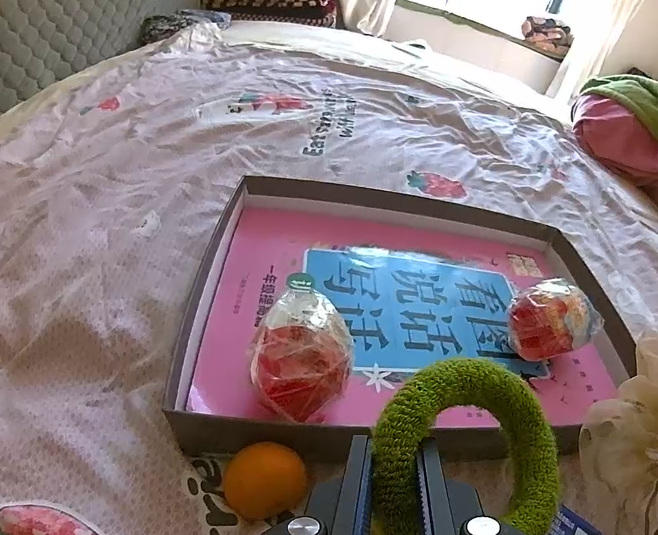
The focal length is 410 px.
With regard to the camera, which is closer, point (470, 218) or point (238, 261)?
point (238, 261)

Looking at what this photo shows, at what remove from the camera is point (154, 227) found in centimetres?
29.5

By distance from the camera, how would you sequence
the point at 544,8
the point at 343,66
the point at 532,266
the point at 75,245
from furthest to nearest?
the point at 544,8
the point at 343,66
the point at 532,266
the point at 75,245

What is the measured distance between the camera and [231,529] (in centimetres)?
14.6

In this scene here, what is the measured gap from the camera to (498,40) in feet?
7.840

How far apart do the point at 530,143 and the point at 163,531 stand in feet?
2.525

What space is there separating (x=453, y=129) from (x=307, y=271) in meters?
0.446

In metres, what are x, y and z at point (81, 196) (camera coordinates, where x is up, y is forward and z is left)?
(0.073, 0.313, 0.222)

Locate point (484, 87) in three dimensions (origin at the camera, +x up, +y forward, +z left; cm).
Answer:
(58.0, 111.0, -44.9)

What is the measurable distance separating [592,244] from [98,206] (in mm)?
532

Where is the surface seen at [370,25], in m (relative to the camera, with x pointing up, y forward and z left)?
(1.523, 2.205, -0.183)

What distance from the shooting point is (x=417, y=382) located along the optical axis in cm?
11.7

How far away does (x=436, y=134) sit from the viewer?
58.2 cm

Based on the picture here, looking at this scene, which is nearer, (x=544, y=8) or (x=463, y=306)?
(x=463, y=306)

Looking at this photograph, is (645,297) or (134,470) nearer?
(134,470)

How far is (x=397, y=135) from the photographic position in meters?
0.541

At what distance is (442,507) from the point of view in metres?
0.073

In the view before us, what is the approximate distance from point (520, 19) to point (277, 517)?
313.8cm

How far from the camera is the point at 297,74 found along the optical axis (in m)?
0.692

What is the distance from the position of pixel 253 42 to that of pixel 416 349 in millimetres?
1090

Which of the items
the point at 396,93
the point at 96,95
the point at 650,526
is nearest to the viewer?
the point at 650,526

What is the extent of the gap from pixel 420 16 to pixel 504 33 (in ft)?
1.975

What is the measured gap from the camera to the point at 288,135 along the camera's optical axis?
47.5cm
